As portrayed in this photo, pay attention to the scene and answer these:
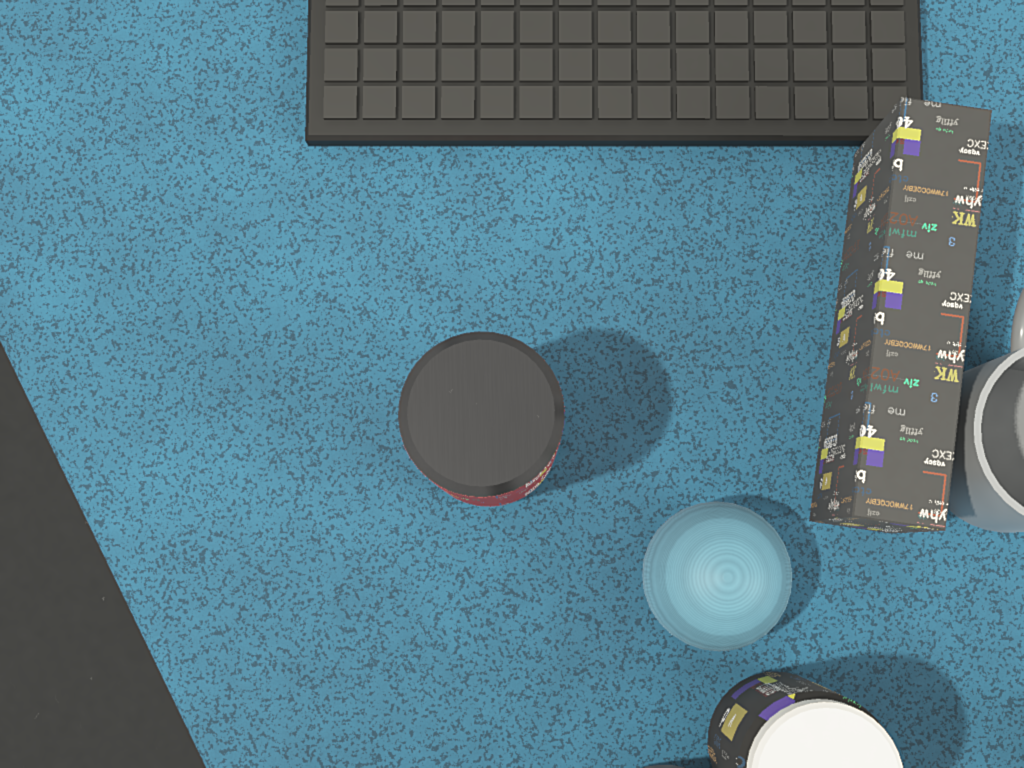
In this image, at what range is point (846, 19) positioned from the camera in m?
0.659

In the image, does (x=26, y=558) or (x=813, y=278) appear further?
(x=26, y=558)

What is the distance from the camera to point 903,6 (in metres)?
0.663

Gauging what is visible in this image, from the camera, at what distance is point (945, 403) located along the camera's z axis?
0.566 metres

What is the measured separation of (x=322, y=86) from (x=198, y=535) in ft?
0.740

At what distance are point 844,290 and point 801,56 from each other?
11.7 cm

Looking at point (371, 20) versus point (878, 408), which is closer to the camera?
point (878, 408)

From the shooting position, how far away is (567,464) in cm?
65.1

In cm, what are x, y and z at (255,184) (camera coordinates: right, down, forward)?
(-12.7, -9.9, 66.9)

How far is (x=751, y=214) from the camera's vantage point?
665 mm

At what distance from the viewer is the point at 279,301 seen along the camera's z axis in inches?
26.04

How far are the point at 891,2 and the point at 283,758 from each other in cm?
46.5

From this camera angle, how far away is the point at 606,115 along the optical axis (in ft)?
2.146

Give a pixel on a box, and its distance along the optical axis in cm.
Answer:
(902,320), 57.1 cm

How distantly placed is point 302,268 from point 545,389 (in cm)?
18.5

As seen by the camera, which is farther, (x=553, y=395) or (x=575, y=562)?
(x=575, y=562)

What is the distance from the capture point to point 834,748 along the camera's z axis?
1.715ft

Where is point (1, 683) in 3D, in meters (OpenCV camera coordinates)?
(-0.574, 0.337, 1.522)
